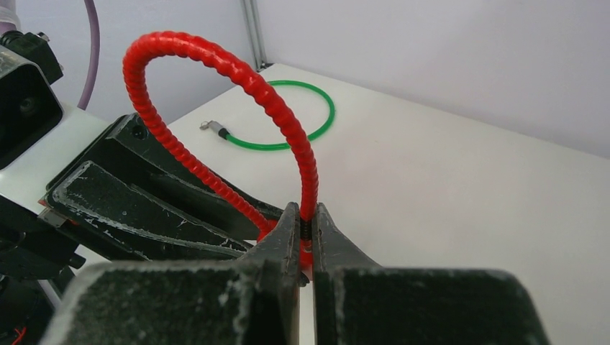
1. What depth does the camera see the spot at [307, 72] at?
88.7 cm.
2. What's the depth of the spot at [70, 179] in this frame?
13.7 cm.
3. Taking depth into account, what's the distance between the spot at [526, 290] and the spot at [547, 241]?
52.5 cm.
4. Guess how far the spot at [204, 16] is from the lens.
79.5 cm.
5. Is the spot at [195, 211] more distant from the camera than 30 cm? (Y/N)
N.
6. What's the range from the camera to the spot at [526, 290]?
3.3 cm.
